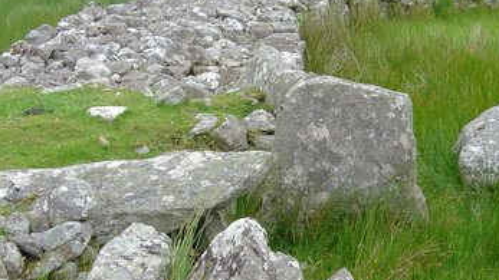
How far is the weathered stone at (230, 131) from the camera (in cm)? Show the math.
Edges: (211, 133), (248, 133)
Actual span ~ 30.5 cm
Span in pixels = 248 - 211 = 37 px
Focal length ~ 790 px
Distance = focal length * actual span / span in pixels = 790 * 30.5 / 37 = 651.2 cm
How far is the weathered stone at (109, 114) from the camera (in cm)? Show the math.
Edges: (86, 110), (125, 112)
Actual span ~ 33.8 cm
Span in pixels = sqrt((125 - 86)**2 + (112 - 110)**2) = 39 px
Distance = focal length * actual span / span in pixels = 790 * 33.8 / 39 = 684.7 cm
